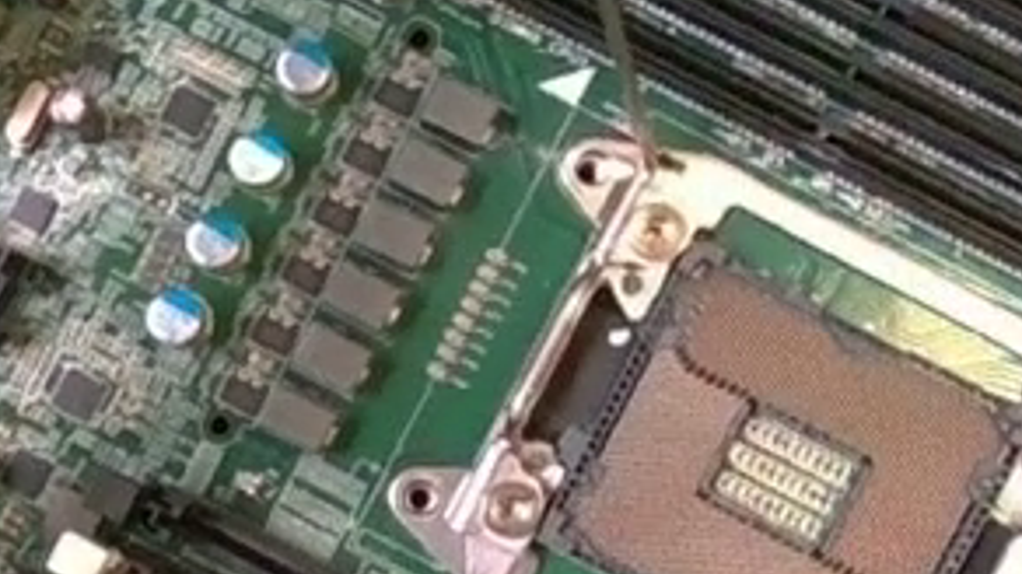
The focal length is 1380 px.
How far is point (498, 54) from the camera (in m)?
0.210
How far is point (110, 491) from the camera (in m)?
0.194
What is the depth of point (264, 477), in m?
0.212
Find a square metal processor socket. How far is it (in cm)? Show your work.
Pixel: (782, 477)
Edge pixels: (616, 389), (961, 567)
Apparent size = √((961 − 616)² + (567 − 389)²) = 388 px
Physical size ≈ 5.8 cm
Depth = focal length × physical size / apparent size = 1380 × 5.8 / 388 = 20.6 cm
